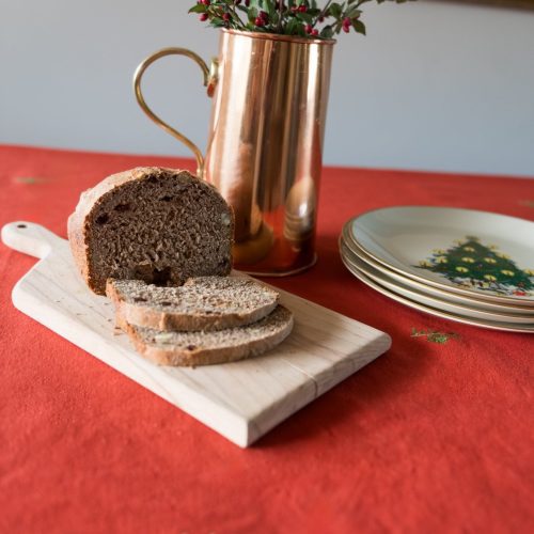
the pitcher rim at pixel column 280, row 37 depth (from camera): 78.1 cm
the copper pitcher at pixel column 264, row 141 depth (from camera): 81.5 cm
the brass handle on pitcher at pixel column 156, row 119 depth (from camera): 84.3 cm
the bread slice at pixel column 210, row 342 depth (from camera): 70.0 cm
the spot at column 273, row 266 depth (from camera): 87.0 cm
